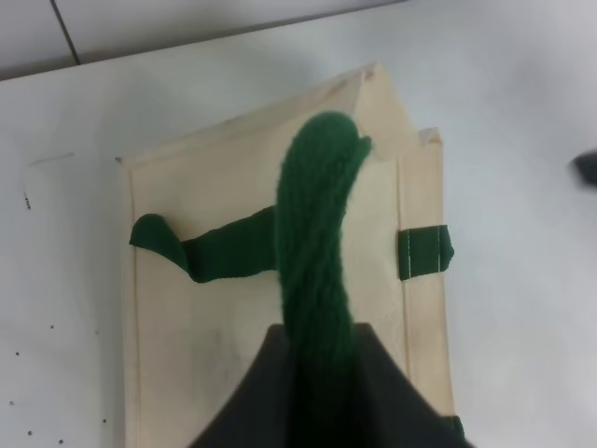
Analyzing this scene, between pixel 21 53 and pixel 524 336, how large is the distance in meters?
0.526

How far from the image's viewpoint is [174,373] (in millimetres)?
407

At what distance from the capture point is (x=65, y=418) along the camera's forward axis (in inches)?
16.97

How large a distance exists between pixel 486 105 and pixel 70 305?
0.411 meters

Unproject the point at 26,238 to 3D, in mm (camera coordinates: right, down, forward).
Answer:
(-223, 9, 460)

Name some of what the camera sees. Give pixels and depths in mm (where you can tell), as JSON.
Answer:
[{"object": "handle", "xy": [316, 232], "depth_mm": 103}, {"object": "cream bag", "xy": [215, 328]}]

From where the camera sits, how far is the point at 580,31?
580mm

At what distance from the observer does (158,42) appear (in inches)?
22.12

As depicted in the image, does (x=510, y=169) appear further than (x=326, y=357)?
Yes

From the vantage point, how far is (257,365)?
0.101m

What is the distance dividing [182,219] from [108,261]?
8.7cm

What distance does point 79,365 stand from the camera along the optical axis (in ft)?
1.449

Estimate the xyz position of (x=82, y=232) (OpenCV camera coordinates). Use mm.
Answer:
(-181, 4, 467)

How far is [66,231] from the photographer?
0.465m

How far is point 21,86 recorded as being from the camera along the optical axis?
1.600 ft

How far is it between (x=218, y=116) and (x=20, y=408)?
0.283m
